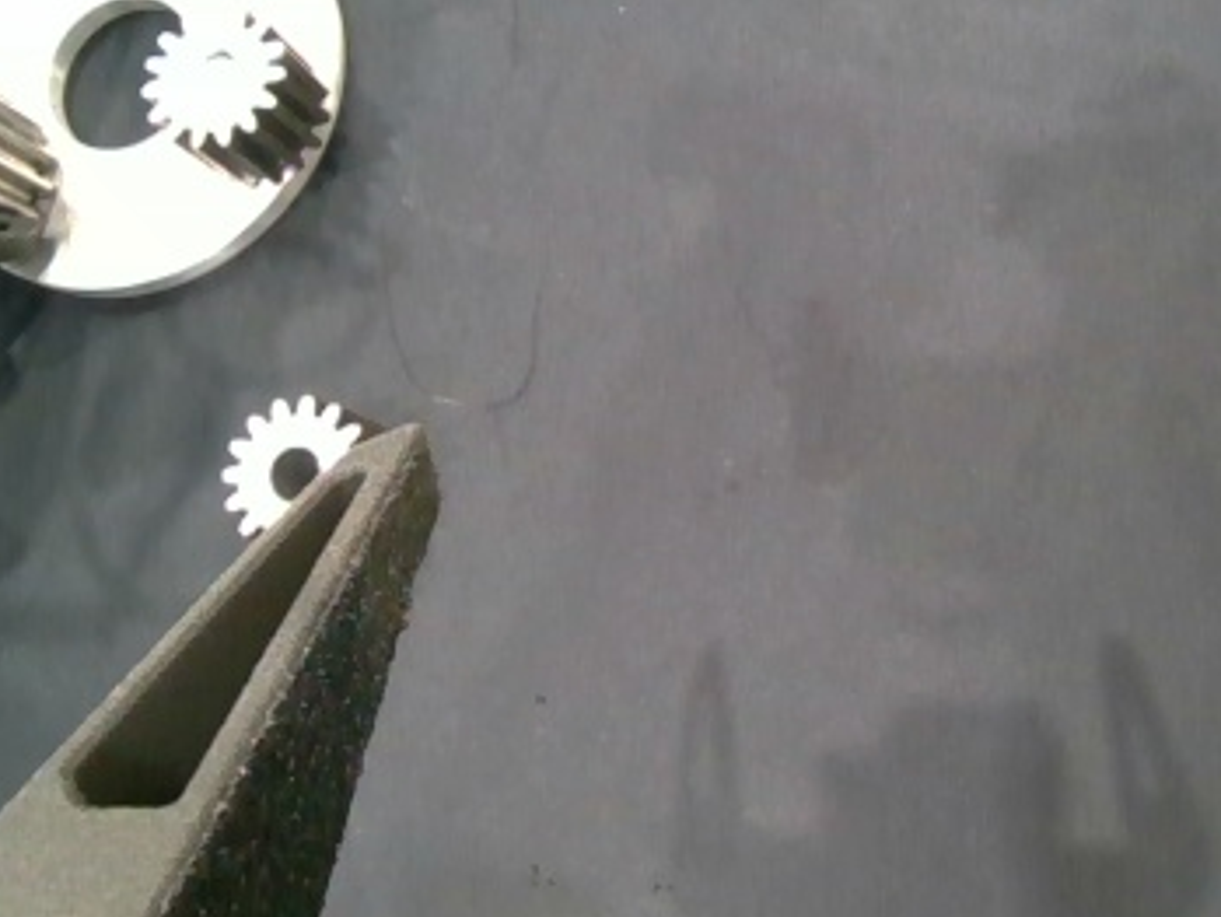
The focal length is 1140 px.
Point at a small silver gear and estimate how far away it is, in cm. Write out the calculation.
Pixel: (299, 439)
Edge pixels: (226, 506), (330, 402)
Apparent size = √((330 - 226)² + (506 - 402)²) = 147 px
True size ≈ 3.9 cm
Distance = focal length × true size / apparent size = 1140 × 3.9 / 147 = 30.2 cm
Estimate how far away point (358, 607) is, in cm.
10.4
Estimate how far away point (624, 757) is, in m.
0.301
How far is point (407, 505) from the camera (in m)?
0.117
